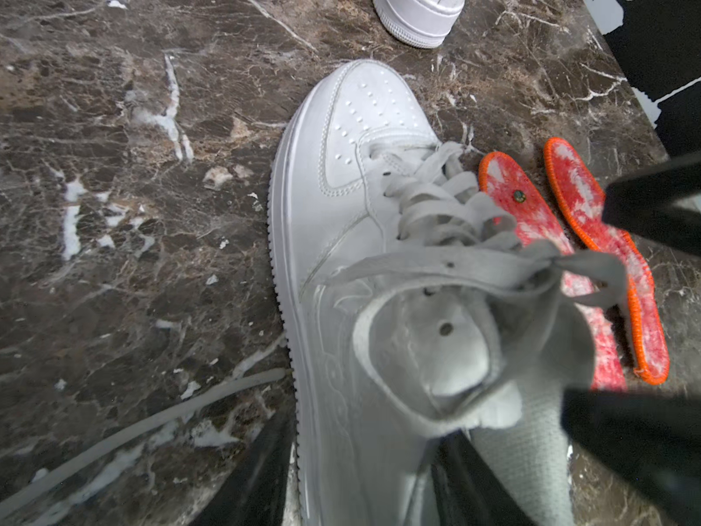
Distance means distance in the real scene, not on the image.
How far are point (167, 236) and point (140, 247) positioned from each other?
0.043 ft

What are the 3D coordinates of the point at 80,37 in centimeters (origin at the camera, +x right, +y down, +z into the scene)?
(-15.5, -12.1, 16.9)

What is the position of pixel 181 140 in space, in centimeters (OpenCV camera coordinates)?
(-10.0, -6.8, 17.5)

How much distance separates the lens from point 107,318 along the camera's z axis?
141 mm

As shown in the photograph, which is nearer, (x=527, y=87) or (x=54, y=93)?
(x=54, y=93)

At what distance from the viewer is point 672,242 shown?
0.285ft

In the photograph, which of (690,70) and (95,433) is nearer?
(95,433)

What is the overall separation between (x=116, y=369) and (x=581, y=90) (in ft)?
1.78

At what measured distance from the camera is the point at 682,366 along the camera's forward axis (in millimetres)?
295

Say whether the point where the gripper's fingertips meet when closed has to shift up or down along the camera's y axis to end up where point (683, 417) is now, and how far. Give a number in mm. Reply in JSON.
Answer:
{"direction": "up", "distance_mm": 27}

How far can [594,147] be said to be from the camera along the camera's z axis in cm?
35.3

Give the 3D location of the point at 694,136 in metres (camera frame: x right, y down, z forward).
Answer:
(0.543, -0.187, 0.450)

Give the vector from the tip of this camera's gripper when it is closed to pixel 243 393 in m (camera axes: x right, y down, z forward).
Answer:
(-0.056, 0.014, 0.057)

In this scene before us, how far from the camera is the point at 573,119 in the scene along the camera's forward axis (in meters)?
0.35

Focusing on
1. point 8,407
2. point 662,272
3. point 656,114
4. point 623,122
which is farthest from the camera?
point 656,114

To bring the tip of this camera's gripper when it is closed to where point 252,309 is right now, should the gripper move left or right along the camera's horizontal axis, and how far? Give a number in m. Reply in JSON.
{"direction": "left", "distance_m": 0.056}

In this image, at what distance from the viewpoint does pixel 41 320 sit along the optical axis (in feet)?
0.43

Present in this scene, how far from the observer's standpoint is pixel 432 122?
0.26m

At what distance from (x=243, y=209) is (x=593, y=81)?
0.51 metres

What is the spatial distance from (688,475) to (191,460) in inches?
6.50

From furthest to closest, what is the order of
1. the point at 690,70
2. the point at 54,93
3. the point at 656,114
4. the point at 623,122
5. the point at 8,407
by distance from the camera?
the point at 656,114, the point at 690,70, the point at 623,122, the point at 54,93, the point at 8,407

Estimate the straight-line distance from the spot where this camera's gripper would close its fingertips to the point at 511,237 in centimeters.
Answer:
7.3

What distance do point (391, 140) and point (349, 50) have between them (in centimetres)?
13.7

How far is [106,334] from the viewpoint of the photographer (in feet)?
0.46

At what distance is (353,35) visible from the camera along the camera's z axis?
25.0 cm

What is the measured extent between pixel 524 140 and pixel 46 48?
375mm

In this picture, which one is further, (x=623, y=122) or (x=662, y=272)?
(x=623, y=122)
